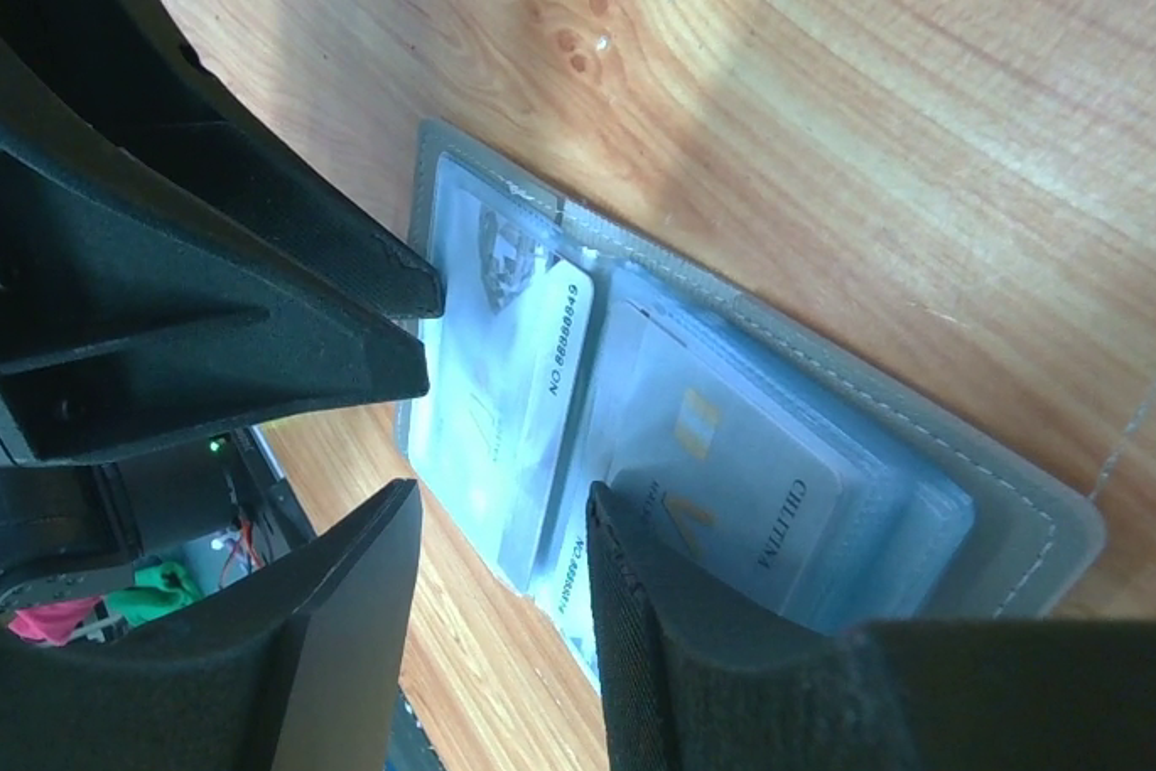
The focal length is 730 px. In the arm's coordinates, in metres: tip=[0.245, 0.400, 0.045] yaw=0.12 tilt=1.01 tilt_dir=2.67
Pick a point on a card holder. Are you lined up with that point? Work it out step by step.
Card holder: at (1026, 547)
Going straight down, the gripper lands at: (565, 471)
Offset right in the image ≈ 0.084 m
Offset up in the image ≈ 0.022 m (measured parallel to the ground, though from here the point appears below the landing spot)
Image right, in the arm's axes = (cos(yaw), sin(yaw)) = (cos(0.12), sin(0.12)) = (0.993, 0.120)
Image up, in the arm's axes = (-sin(yaw), cos(yaw)) = (-0.120, 0.993)
Move = offset right × image right + offset up × image up = 0.084 × (0.993, 0.120) + 0.022 × (-0.120, 0.993) = (0.081, 0.032) m
New position = tip + move = (0.245, 0.400) + (0.081, 0.032) = (0.326, 0.432) m
Distance to move = √(0.081² + 0.032²) = 0.087 m
Lined up (within 0.02 m)? 0.087 ≥ 0.02, so no
